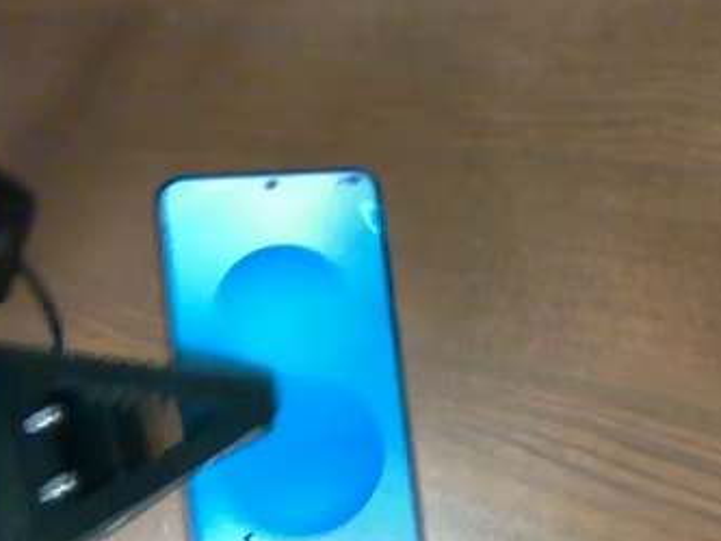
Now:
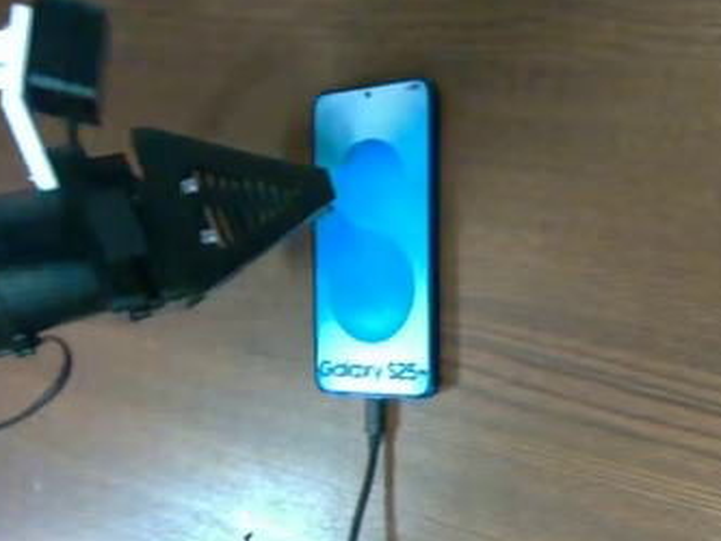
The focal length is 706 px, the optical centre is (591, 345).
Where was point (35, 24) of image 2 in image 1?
moved
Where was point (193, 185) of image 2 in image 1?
moved
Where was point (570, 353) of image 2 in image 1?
[673, 439]
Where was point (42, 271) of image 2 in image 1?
moved
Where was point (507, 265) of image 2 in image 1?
[615, 349]
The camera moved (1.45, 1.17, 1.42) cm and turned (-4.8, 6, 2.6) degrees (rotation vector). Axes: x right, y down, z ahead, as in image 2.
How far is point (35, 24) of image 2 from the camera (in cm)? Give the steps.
In image 1: it moved, so can't triangulate
Depth by eye ≈ 27.0 cm
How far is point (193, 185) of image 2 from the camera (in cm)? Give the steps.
In image 1: it moved, so can't triangulate
Depth by eye ≈ 28.2 cm
